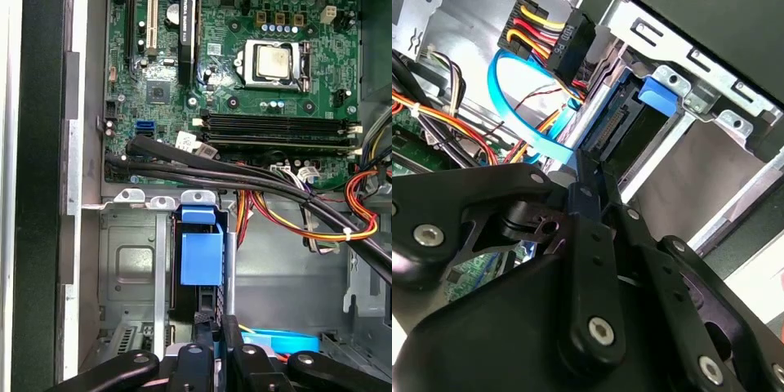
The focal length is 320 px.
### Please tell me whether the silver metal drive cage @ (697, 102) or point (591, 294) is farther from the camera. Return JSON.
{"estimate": "silver metal drive cage @ (697, 102)"}

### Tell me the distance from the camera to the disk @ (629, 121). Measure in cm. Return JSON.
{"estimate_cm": 15.2}

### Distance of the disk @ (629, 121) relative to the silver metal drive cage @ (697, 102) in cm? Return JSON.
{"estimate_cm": 3.1}

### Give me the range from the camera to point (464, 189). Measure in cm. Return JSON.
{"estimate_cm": 8.9}

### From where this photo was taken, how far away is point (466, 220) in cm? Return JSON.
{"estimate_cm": 9.0}

